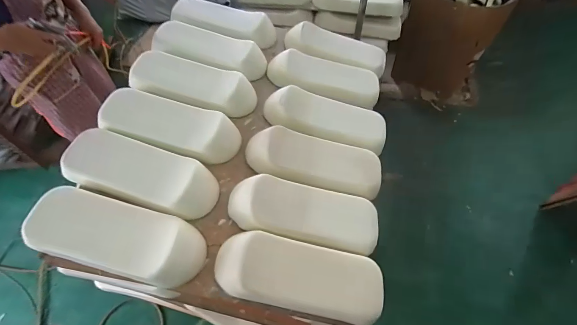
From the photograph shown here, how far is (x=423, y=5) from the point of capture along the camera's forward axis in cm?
180.7

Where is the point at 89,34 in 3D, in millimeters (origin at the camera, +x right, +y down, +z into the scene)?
(-830, -534, 1280)

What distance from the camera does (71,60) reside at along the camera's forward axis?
1214 millimetres

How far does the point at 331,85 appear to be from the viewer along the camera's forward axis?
3.792 feet

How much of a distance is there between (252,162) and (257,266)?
0.31 meters

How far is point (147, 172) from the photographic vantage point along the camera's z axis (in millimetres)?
1117

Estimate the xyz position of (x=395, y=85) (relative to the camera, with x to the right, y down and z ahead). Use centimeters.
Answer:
(75.1, -54.5, 216.7)

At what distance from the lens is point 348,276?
32.06 inches

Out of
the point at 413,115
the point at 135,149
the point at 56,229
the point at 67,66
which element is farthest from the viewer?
the point at 413,115

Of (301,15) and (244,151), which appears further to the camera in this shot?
(301,15)

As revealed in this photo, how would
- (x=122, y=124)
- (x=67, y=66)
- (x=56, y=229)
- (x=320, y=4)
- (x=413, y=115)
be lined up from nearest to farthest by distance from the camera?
1. (x=56, y=229)
2. (x=122, y=124)
3. (x=67, y=66)
4. (x=320, y=4)
5. (x=413, y=115)

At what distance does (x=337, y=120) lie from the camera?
1007mm

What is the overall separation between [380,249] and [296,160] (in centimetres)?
75.0

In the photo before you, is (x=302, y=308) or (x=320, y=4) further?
(x=320, y=4)

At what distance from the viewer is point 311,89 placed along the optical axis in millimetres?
1162

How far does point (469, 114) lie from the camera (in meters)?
2.02

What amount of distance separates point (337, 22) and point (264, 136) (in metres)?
0.98

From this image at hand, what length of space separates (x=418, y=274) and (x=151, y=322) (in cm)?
120.2

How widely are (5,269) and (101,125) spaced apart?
1.29 metres

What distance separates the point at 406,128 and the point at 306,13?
3.363 ft

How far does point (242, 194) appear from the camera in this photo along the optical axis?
83.8cm

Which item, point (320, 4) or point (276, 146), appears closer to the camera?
point (276, 146)

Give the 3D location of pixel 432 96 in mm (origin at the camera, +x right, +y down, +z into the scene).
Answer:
(982, -450, 2097)
